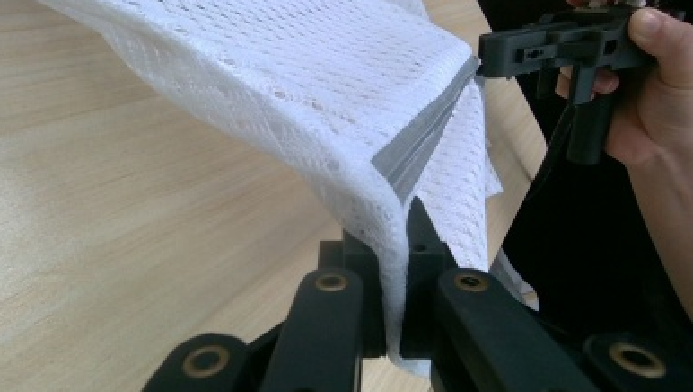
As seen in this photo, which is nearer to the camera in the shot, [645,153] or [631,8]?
[631,8]

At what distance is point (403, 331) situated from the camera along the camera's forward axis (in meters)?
0.08

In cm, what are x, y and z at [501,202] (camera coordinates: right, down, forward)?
(14.8, 0.6, 37.2)

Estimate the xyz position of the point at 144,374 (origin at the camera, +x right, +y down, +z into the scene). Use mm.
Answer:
(-65, 57, 124)

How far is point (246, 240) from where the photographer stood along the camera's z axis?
0.16 m

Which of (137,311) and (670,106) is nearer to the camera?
(137,311)

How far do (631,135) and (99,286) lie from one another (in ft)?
1.10

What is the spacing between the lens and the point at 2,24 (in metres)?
0.12

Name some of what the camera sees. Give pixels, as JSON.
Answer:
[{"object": "band", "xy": [422, 142]}, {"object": "mesh", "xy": [302, 80]}]

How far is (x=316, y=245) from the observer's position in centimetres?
19.0

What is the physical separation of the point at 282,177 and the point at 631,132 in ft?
0.84

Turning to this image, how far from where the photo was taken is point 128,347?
0.12 m

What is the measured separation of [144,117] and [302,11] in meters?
0.11

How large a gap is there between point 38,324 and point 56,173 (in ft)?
0.15

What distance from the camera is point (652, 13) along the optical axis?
21.6 cm

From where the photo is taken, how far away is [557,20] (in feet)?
0.87

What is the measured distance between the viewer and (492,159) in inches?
15.23
